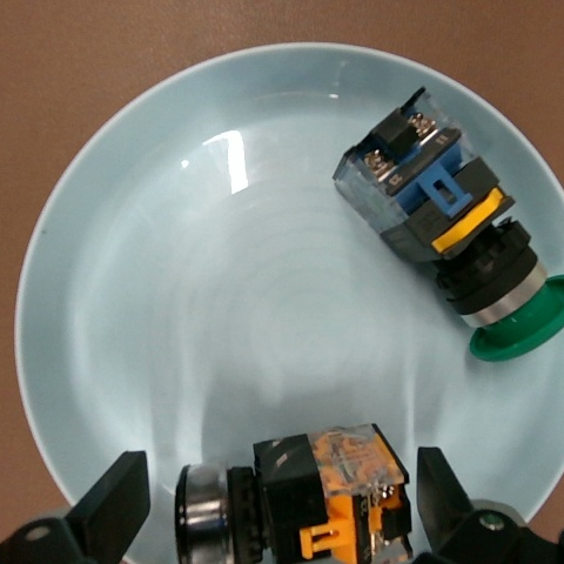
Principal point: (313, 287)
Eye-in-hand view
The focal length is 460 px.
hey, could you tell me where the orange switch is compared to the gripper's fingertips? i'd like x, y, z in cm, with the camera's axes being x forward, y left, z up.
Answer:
(-4.5, -1.4, 0.8)
